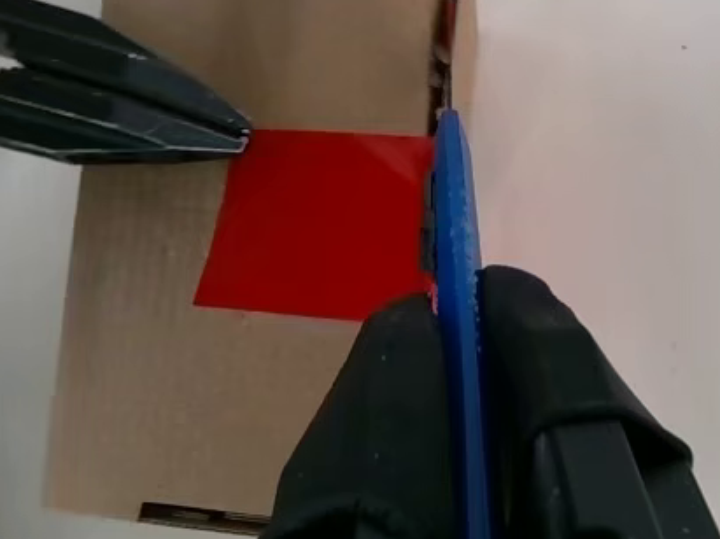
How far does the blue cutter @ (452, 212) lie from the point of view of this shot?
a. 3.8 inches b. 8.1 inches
a

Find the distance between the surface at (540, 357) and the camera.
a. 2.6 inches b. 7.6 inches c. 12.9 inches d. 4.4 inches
a

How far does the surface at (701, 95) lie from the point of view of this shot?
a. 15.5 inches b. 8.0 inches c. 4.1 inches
b

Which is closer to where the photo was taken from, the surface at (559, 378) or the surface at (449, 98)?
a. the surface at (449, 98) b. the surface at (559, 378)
b

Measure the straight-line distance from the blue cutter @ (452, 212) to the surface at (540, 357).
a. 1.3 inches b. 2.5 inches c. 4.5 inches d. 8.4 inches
a

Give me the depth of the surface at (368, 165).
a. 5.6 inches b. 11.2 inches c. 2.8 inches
a

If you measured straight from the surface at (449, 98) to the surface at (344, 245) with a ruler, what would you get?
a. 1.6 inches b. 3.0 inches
a

